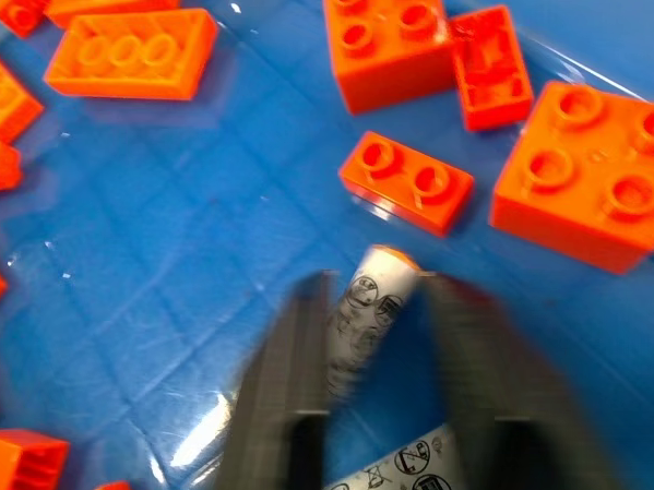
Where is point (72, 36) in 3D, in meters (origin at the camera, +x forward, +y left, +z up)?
(0.166, 0.100, 0.082)

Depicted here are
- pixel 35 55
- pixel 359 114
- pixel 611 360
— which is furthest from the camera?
pixel 35 55

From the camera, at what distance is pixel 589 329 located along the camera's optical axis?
0.098 meters

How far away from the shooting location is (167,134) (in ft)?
0.507

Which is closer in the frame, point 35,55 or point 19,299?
point 19,299

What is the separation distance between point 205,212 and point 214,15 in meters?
0.085

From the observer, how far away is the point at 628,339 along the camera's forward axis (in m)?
0.096

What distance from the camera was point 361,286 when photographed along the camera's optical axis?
0.326 feet

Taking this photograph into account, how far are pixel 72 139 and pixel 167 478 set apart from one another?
0.132 meters

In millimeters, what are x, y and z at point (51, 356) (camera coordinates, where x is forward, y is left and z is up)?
(135, 89, -36)

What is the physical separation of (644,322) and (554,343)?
0.019 meters

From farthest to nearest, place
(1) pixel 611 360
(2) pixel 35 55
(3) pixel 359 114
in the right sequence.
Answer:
(2) pixel 35 55 > (3) pixel 359 114 > (1) pixel 611 360

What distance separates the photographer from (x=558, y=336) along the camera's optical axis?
0.325 feet

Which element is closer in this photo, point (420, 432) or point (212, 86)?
point (420, 432)

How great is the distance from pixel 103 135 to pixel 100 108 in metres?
0.014

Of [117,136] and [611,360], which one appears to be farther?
[117,136]

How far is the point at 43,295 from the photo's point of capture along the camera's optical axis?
0.146 m

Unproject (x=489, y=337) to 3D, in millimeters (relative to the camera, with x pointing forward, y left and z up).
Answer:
(73, -27, -16)

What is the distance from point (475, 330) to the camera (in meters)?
0.075

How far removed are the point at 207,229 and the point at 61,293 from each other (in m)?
0.058

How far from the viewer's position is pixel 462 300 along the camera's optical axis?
0.082 meters

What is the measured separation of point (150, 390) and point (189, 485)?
0.094 ft

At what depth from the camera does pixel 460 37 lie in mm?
118
